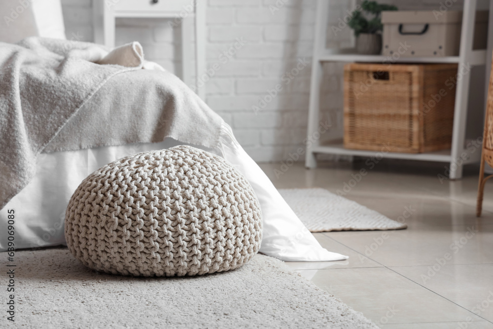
| estimated depth of the beige knitted pouf at (164, 215) | 8 ft |
| estimated depth of the cardboard storage box | 12 ft |
| estimated depth of the wicker storage basket | 12 ft |
| range the beige knitted pouf at (164, 215) to the cardboard storage box at (429, 33) | 6 ft |
